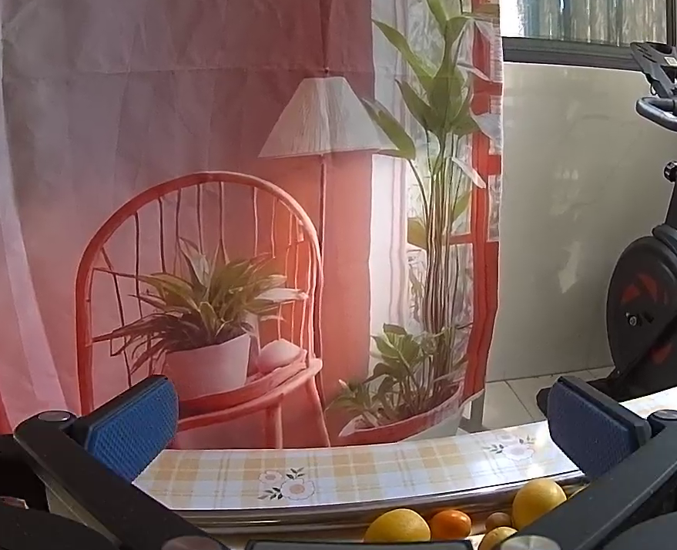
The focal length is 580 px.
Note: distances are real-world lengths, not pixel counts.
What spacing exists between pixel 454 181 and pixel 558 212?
648 millimetres

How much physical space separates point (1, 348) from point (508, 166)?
1329mm

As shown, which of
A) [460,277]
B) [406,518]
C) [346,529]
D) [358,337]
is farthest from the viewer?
[460,277]

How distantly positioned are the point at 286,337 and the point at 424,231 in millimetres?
339

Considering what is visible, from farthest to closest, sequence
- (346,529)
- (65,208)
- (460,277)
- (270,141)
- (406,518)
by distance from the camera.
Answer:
(460,277) → (270,141) → (65,208) → (346,529) → (406,518)

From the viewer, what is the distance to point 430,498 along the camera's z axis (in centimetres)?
54.3

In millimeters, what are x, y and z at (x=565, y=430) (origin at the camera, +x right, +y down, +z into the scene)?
(53, 37, 124)

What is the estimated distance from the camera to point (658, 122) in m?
0.999

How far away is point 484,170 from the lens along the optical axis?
1.150 m

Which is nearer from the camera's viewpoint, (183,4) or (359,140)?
(183,4)

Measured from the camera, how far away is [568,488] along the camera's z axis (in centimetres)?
55.1

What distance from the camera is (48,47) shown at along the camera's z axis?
583 mm

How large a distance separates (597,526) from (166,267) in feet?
2.439

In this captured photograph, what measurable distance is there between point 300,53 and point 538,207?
39.72 inches

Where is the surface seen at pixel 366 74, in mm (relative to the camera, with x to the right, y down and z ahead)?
(43, -323, 888)

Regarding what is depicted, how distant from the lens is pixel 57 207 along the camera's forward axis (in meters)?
0.643

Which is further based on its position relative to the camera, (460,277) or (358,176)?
(460,277)

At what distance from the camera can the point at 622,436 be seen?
0.098m

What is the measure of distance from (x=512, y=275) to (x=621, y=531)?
64.12 inches

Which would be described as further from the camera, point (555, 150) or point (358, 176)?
point (555, 150)

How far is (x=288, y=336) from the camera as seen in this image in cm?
92.5

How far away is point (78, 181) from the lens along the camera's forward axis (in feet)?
2.138

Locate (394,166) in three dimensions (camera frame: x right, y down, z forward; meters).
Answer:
(0.097, -0.188, 0.984)
